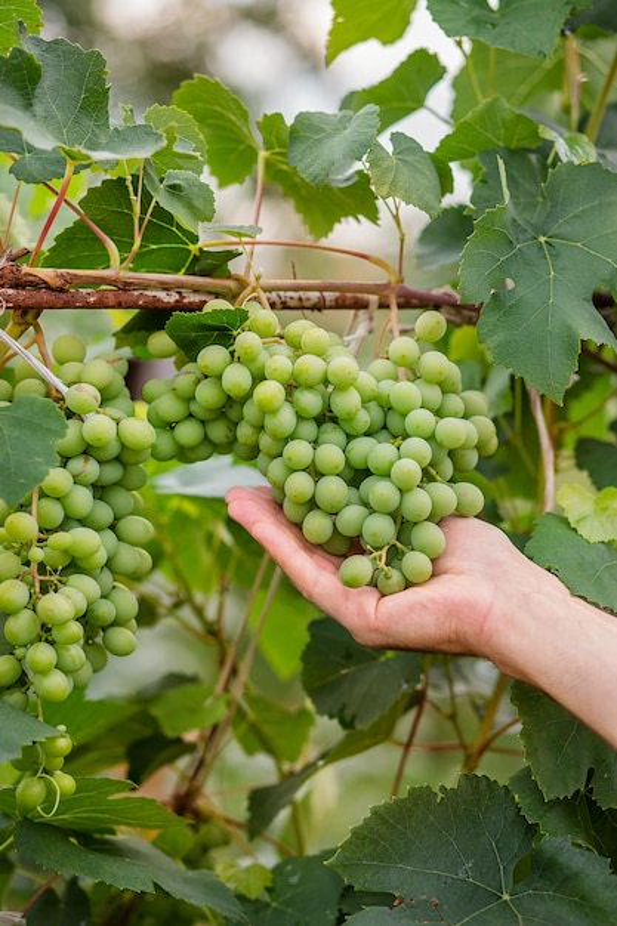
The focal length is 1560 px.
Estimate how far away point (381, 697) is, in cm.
108.0
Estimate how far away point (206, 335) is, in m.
0.894
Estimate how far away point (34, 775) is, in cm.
84.9
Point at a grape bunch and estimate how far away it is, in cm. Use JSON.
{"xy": [336, 437], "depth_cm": 87.9}
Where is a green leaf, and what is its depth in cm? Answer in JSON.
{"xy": [122, 867], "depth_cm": 87.0}
